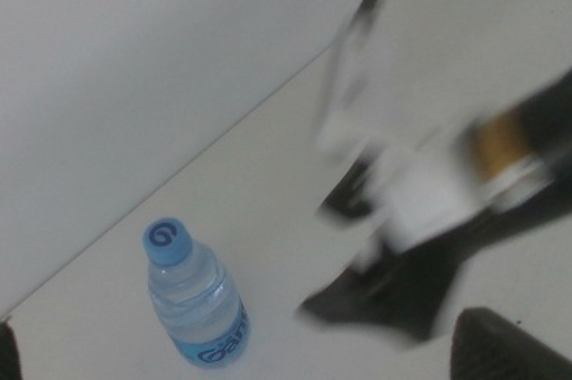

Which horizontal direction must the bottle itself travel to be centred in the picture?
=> right
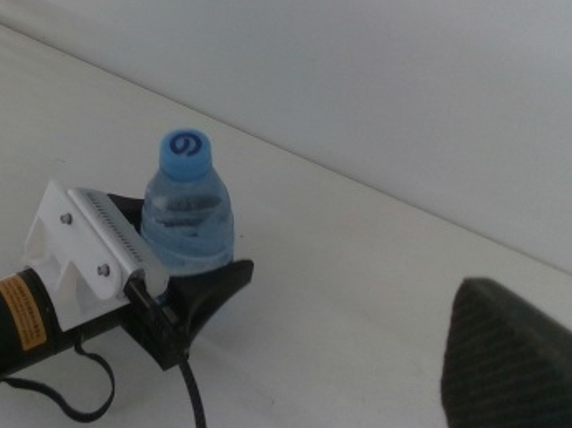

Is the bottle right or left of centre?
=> left
